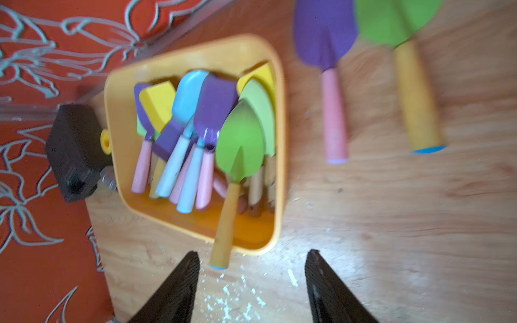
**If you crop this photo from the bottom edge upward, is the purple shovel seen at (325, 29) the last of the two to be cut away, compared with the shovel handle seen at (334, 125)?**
yes

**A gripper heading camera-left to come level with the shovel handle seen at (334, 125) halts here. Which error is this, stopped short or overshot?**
overshot

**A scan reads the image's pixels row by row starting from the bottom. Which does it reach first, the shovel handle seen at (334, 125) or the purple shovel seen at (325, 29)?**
the shovel handle

